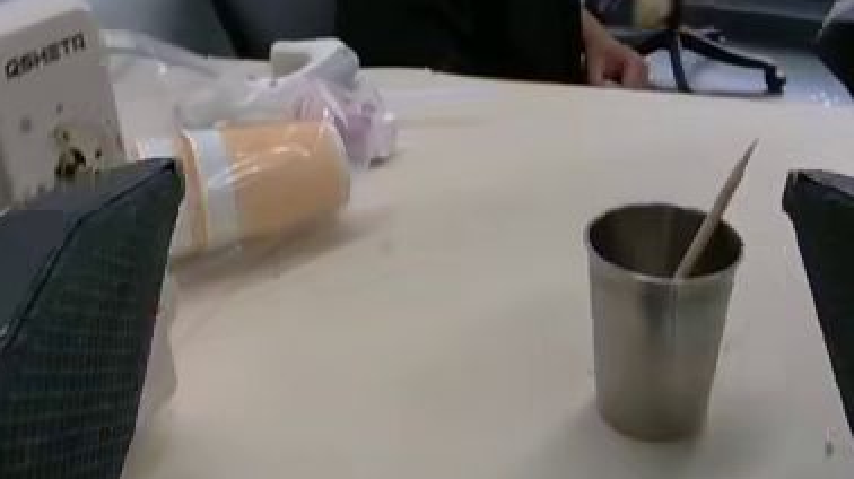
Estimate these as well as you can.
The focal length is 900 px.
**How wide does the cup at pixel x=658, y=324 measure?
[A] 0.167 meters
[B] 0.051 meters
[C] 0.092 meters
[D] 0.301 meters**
[B] 0.051 meters

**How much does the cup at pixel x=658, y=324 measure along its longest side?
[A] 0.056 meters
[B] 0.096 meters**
[B] 0.096 meters

